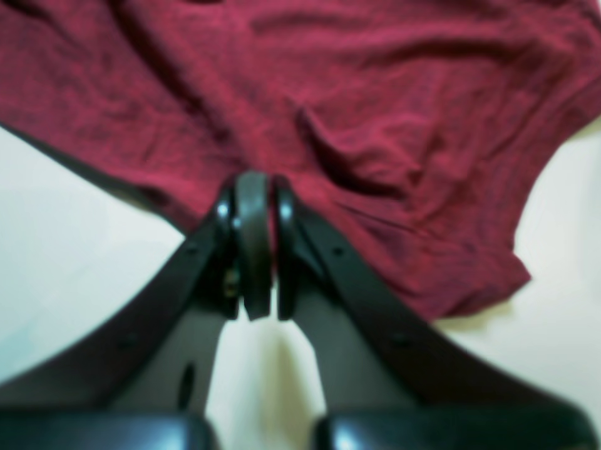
1. depth from camera for the surface at (14,20)
Use inches.
Roughly 5.9 inches.
2. How far is the t-shirt at (367,93) from where the picture was taken (inches)?
Roughly 7.7 inches.
3. Give the depth of the surface at (284,80) relative to the camera. Use inches.
Roughly 7.2 inches.
4. What distance is the surface at (481,122) from the camera at (inches)?
Roughly 8.3 inches.
5. I want to know how far the surface at (175,100) is from the camera. Use inches.
Roughly 6.5 inches.
6. Give the depth of the surface at (53,179) relative to the camera. Use inches.
Roughly 5.9 inches.
